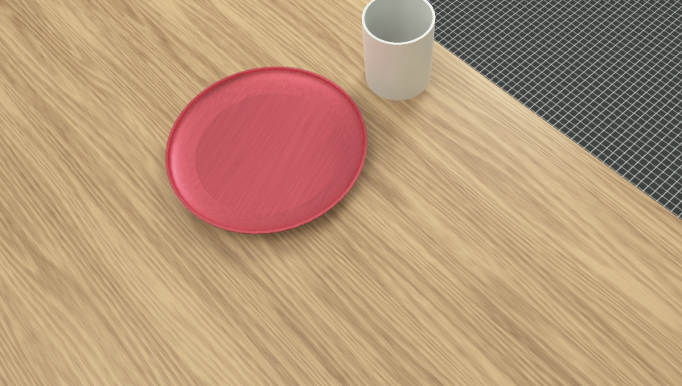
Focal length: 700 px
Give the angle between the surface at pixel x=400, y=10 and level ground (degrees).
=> 90
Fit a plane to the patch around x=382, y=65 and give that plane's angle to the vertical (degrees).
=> 1
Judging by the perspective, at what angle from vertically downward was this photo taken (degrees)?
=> 32
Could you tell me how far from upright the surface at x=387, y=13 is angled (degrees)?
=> 0
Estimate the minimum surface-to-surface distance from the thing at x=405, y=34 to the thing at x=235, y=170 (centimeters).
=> 2.2
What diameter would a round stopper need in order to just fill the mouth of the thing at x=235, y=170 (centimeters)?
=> 15.0
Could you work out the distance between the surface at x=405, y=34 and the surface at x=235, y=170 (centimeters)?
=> 17.6
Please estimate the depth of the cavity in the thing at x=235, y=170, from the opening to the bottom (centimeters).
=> 0.9
